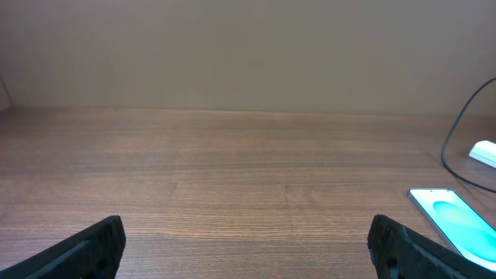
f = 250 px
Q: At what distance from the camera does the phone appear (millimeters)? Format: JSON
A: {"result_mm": 308}
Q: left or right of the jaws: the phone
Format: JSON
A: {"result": "right"}
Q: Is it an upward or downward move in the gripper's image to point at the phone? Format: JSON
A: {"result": "down"}
